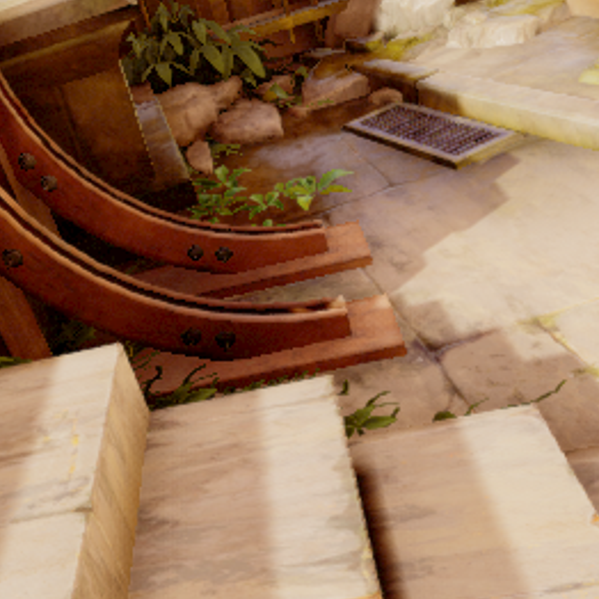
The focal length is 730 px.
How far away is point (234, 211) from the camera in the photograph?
13.8 ft

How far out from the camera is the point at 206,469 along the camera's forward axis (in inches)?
63.9

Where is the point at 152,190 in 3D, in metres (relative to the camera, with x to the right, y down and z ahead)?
(-0.77, -0.55, 3.67)

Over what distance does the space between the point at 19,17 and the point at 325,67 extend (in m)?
2.84

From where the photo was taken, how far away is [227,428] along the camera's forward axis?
1.72 m

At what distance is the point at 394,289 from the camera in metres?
3.26

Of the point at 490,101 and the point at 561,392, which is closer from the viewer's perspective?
the point at 561,392

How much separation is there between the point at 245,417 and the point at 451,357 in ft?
4.13

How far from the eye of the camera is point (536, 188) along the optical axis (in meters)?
3.75

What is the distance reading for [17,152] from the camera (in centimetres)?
309

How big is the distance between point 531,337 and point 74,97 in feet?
7.71

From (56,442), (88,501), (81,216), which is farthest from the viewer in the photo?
(81,216)

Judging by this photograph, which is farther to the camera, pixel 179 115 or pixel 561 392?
pixel 179 115

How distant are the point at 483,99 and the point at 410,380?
2353 mm

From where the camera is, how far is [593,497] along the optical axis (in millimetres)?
1899

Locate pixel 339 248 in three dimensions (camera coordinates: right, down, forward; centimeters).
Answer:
(16, -24, 354)

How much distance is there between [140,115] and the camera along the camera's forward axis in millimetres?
4795

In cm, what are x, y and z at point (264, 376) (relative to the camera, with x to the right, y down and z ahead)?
(-16, 30, 286)

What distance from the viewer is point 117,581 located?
1336 millimetres

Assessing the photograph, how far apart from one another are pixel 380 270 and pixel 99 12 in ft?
5.68

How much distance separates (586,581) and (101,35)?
293 centimetres

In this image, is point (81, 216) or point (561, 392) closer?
point (561, 392)

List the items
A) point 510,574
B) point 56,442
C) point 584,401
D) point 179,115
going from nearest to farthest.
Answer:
point 56,442 < point 510,574 < point 584,401 < point 179,115
